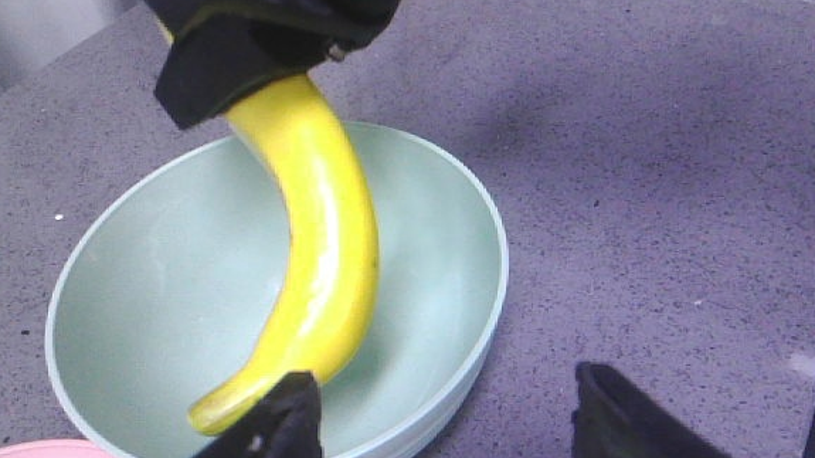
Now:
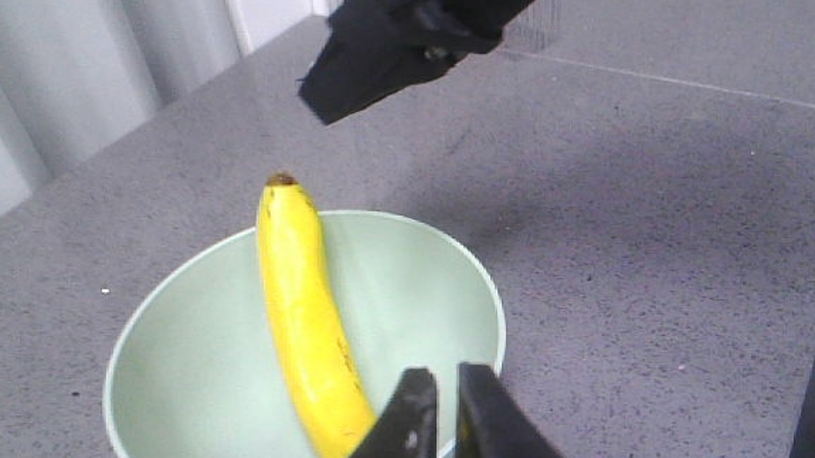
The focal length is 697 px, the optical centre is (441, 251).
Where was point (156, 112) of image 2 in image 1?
[116, 18]
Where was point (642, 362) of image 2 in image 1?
[654, 297]
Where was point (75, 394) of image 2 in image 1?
[25, 333]
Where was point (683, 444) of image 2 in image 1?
[699, 388]
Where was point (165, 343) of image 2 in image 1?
[113, 279]
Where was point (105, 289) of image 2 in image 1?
[59, 215]
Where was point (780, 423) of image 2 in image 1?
[807, 364]
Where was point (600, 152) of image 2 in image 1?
[609, 61]
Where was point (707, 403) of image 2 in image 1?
[726, 342]
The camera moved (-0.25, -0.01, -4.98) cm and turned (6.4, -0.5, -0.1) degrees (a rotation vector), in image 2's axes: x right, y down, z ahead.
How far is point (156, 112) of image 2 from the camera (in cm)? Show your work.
Same point in image 1: (116, 18)
Lens distortion: small
With the camera's turn undone = (116, 18) rotated by (-6.4, 0.5, 0.1) degrees = (133, 102)
Disparity in x = 133 - 156 = -23 px
Pixels from centre = 133 - 441 = -308 px
Depth = (focal length * move right - pixels from centre * move ahead) / disparity = (697 * (-0.25) - (-308) * (-4.98)) / (-23) = (-174.25 - 1533.84) / (-23) = -1708.09 / (-23) = 74.3 cm
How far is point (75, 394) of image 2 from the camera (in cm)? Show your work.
Same point in image 1: (25, 333)
Lens distortion: small
With the camera's turn undone = (25, 333) rotated by (-6.4, 0.5, 0.1) degrees = (25, 412)
Disparity in x = 25 - 75 = -50 px
Pixels from centre = 25 - 441 = -416 px
Depth = (focal length * move right - pixels from centre * move ahead) / disparity = (697 * (-0.25) - (-416) * (-4.98)) / (-50) = (-174.25 - 2071.68) / (-50) = -2245.93 / (-50) = 44.9 cm
